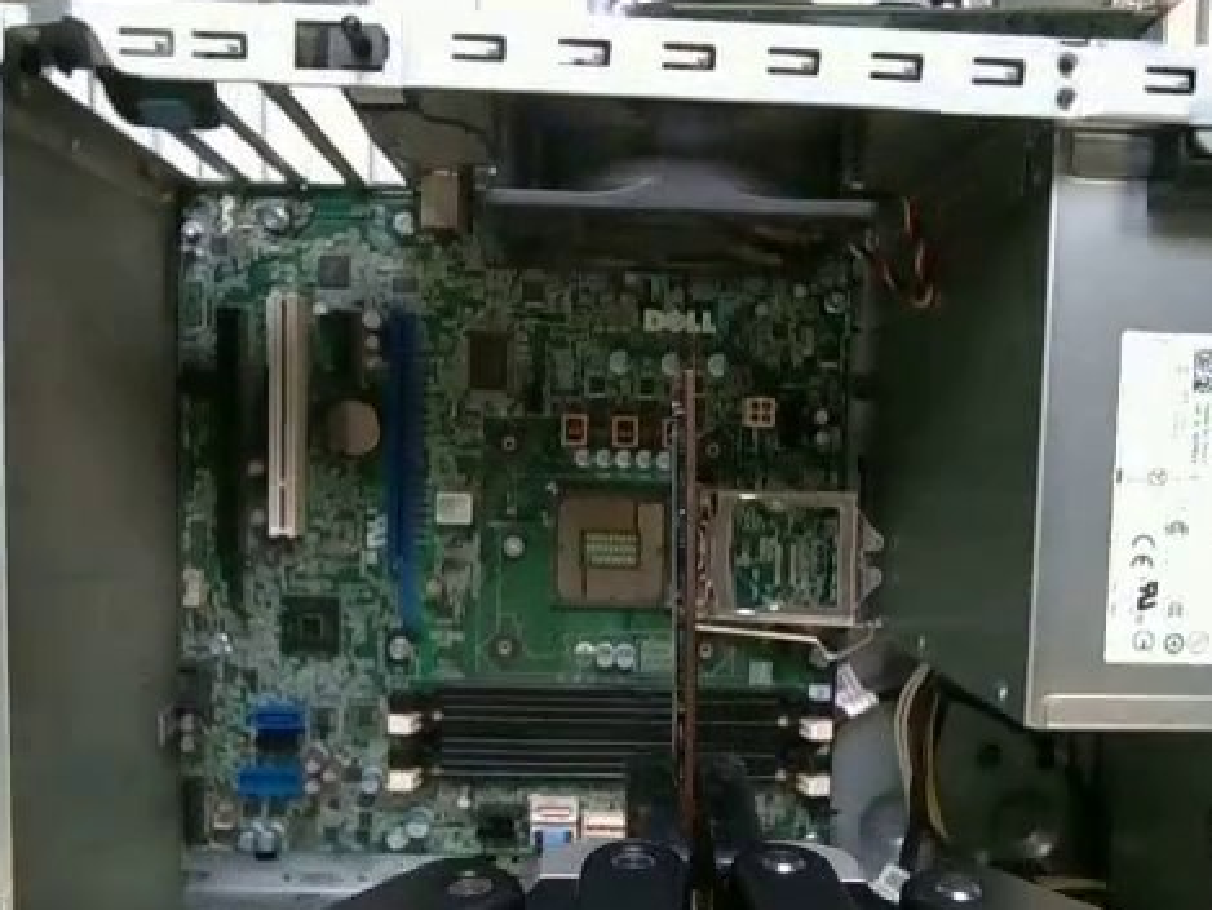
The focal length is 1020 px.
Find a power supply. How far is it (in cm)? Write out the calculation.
Position in the image: (1192, 495)
Edge pixels: (1118, 728), (1141, 141)
Span in pixels = sqrt((1141 - 1118)^2 + (728 - 141)^2) = 587 px
True span: about 13.6 cm
Distance = focal length * true span / span in pixels = 1020 * 13.6 / 587 = 23.6 cm
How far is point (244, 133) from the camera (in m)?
0.302
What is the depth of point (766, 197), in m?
0.234
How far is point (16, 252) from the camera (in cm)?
27.0
